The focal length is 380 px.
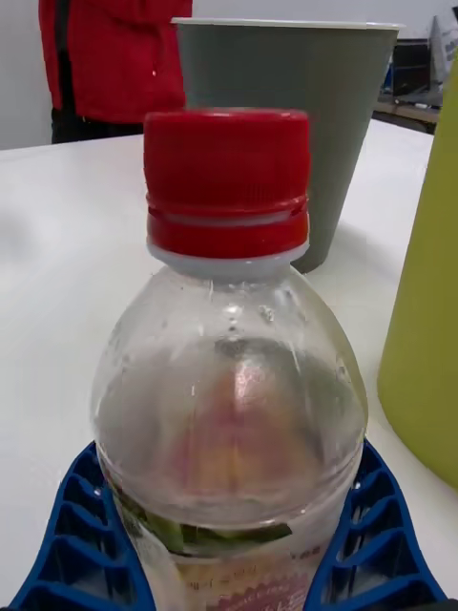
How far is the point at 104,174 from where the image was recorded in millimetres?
674

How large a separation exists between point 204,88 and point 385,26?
0.469ft

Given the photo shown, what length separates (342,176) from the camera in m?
0.359

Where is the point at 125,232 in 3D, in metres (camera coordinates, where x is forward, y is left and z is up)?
(0.498, 0.132, 0.101)

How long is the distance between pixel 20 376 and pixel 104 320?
3.46 inches

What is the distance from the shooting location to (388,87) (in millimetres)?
1813

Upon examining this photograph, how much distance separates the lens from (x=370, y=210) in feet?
1.859

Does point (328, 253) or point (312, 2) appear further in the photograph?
point (312, 2)

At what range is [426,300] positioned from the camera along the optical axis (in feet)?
0.669

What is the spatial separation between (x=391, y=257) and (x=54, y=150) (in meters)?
0.705

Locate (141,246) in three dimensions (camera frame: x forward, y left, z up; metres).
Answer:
(0.468, 0.104, 0.077)

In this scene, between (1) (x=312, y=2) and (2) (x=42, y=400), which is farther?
(1) (x=312, y=2)

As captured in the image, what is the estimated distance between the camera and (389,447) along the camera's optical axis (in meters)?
0.252

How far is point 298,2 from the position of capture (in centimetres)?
154.8

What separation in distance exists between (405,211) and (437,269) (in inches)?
16.69

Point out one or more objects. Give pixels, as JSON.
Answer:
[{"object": "plastic bottle", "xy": [229, 410]}]

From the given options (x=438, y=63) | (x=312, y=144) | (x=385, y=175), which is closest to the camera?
(x=312, y=144)

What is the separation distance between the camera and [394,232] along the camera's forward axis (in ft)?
1.669
